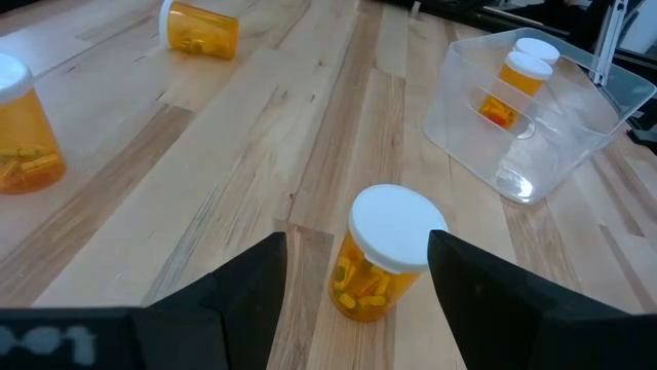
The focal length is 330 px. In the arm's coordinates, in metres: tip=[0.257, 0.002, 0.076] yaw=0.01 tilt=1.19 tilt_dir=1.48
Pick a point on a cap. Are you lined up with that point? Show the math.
Cap: pixel (16, 71)
Spot straight below the gripper: (310, 354)
Offset right in the picture ≈ -0.172 m
Offset up in the picture ≈ 0.099 m
Picture right, in the arm's axes = (cos(yaw), sin(yaw)) = (cos(0.01), sin(0.01)) = (1.000, 0.010)
Picture up, in the arm's axes = (-sin(yaw), cos(yaw)) = (-0.010, 1.000)
Move = offset right × picture right + offset up × picture up = -0.172 × (1.000, 0.010) + 0.099 × (-0.010, 1.000) = (-0.173, 0.097) m
New position = tip + move = (0.257, 0.002) + (-0.173, 0.097) = (0.084, 0.099) m
Length of the move = √((-0.173)² + 0.097²) = 0.198 m
Lined up (within 0.02 m)? 0.198 ≥ 0.02, so no
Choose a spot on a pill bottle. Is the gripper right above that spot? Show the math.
Pill bottle: pixel (395, 216)
Spot straight below the gripper: (310, 354)
Offset right in the picture ≈ 0.025 m
Offset up in the picture ≈ 0.038 m
Picture right, in the arm's axes = (cos(yaw), sin(yaw)) = (cos(0.01), sin(0.01)) = (1.000, 0.010)
Picture up, in the arm's axes = (-sin(yaw), cos(yaw)) = (-0.010, 1.000)
Move = offset right × picture right + offset up × picture up = 0.025 × (1.000, 0.010) + 0.038 × (-0.010, 1.000) = (0.025, 0.038) m
New position = tip + move = (0.257, 0.002) + (0.025, 0.038) = (0.282, 0.040) m
Length of the move = √(0.025² + 0.038²) = 0.045 m
Lined up (within 0.02 m)? 0.045 ≥ 0.02, so no
